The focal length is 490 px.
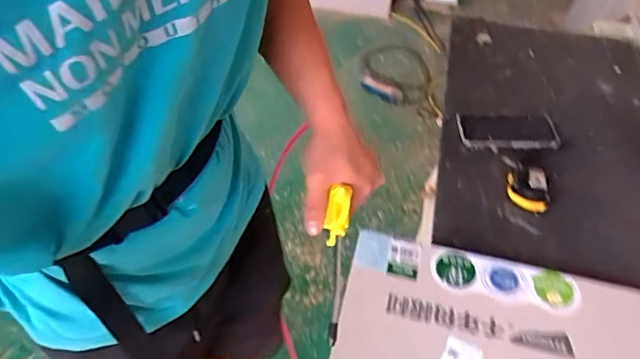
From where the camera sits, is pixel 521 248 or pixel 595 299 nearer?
pixel 595 299

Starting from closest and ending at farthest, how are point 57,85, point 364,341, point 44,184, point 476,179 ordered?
point 57,85 < point 44,184 < point 364,341 < point 476,179

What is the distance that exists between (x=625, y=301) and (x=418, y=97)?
1.493 meters

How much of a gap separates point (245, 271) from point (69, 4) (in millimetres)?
504

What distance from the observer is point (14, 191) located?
29.6cm

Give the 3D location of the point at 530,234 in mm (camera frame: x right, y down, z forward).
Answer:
(293, 77, 675)

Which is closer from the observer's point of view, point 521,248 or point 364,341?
point 364,341

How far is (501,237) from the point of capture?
67.0 centimetres

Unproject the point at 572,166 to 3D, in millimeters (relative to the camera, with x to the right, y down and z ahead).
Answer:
(395, -21, 759)

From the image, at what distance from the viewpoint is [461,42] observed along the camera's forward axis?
3.212ft

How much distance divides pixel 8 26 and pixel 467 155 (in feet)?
2.189

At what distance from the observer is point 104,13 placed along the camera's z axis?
10.01 inches

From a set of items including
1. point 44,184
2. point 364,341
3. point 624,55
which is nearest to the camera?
point 44,184

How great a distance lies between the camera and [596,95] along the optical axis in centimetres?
86.4

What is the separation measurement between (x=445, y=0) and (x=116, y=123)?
7.832 feet

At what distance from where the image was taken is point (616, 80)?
879mm

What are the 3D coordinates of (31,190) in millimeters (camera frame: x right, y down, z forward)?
(-182, 7, 306)

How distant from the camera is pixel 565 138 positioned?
80.7 cm

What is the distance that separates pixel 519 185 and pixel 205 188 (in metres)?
0.449

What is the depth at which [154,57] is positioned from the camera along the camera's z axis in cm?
31.4

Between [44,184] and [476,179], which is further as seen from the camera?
[476,179]

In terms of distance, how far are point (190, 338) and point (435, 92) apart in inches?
63.52

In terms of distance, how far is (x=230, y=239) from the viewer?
0.626m
